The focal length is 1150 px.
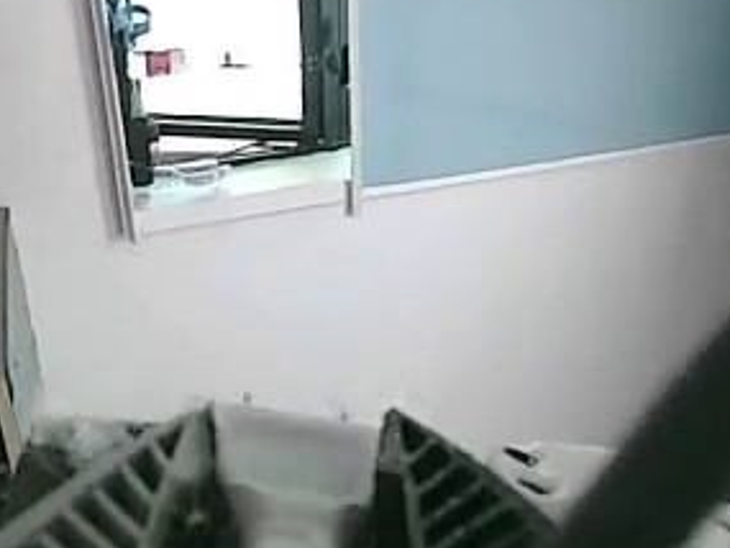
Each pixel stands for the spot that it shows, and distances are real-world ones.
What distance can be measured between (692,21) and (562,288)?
0.686 m

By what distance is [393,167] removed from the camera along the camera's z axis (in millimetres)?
2366

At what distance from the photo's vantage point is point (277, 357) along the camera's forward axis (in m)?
2.596

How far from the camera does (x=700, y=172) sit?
261.6 cm

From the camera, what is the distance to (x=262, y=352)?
2.573 m

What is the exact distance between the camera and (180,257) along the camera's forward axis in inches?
93.66

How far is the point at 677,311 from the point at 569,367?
29.1 centimetres

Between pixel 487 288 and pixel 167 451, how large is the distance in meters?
2.557

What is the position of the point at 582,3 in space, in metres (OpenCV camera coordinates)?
(0.424, -0.527, 2.246)

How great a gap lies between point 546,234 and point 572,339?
0.319 m

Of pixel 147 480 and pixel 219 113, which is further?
pixel 219 113

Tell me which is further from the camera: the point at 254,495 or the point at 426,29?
the point at 426,29

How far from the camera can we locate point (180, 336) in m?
2.484

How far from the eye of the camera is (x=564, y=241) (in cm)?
263.6

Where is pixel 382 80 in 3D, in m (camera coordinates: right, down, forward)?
(0.035, -0.378, 2.243)

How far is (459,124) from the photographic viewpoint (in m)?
2.345

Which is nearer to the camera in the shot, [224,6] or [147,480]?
[147,480]

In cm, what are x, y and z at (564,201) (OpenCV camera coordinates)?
(44.2, -16.2, 257.0)

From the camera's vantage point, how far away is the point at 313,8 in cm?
219.0

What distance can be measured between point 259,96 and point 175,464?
2.227 metres

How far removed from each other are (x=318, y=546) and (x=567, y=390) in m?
2.815
